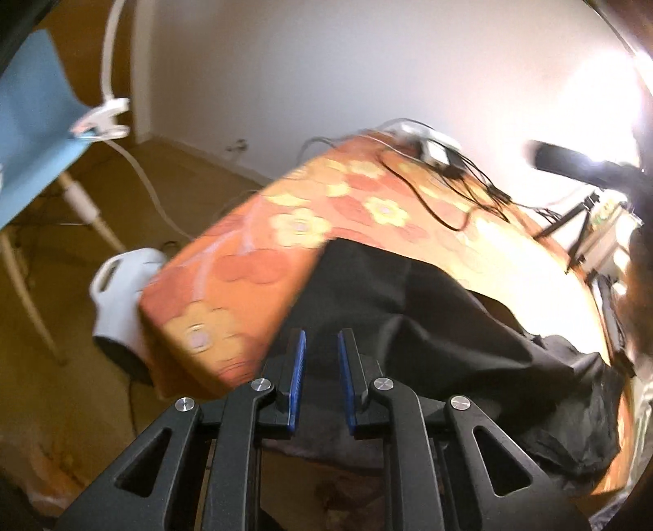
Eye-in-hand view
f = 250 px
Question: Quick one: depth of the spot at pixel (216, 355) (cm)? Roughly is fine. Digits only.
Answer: 17

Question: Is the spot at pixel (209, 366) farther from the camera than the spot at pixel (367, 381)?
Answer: Yes

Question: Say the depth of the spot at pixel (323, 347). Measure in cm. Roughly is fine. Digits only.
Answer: 18

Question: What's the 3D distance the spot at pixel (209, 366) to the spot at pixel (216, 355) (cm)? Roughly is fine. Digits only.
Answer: 1

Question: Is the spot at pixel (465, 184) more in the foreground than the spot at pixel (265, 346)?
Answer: No

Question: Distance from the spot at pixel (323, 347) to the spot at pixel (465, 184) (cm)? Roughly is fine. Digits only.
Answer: 50

